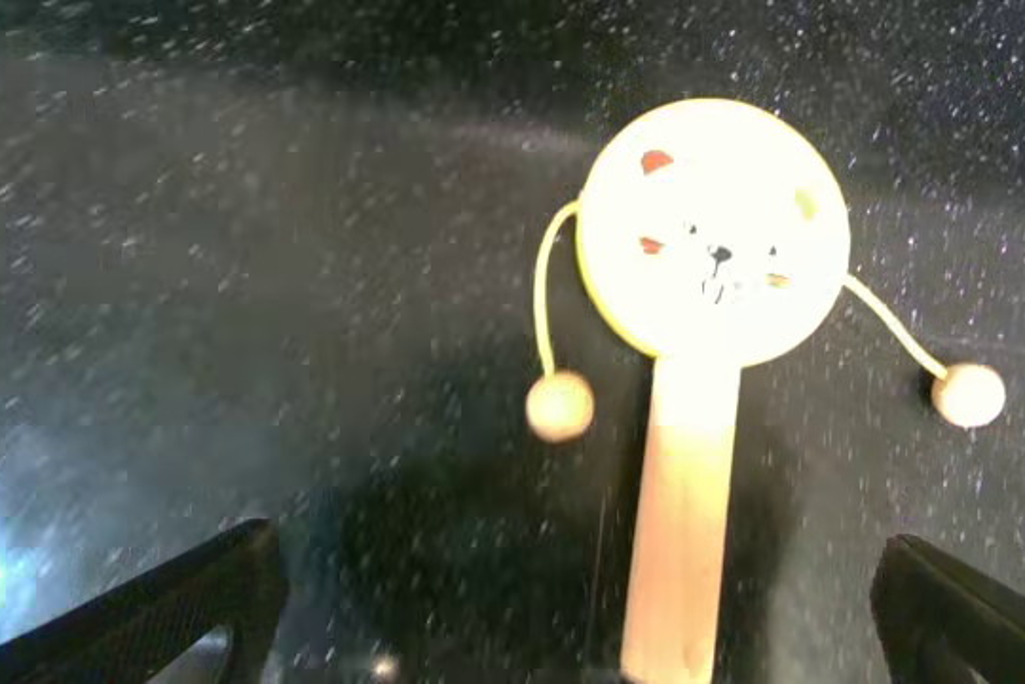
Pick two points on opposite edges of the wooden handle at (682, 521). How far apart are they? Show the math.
True span ≈ 1.5 cm
Edge pixels: (638, 517), (724, 526)
Span in pixels = sqrt((724 - 638)^2 + (526 - 517)^2) = 86 px
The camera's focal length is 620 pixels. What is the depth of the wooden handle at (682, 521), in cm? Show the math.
Depth = focal length * true span / span in pixels = 620 * 1.5 / 86 = 10.8 cm
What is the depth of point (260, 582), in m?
0.089
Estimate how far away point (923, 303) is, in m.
0.130
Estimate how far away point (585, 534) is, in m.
0.116
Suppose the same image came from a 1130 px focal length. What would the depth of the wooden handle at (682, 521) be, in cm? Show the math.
Depth = focal length * true span / span in pixels = 1130 * 1.5 / 86 = 19.7 cm
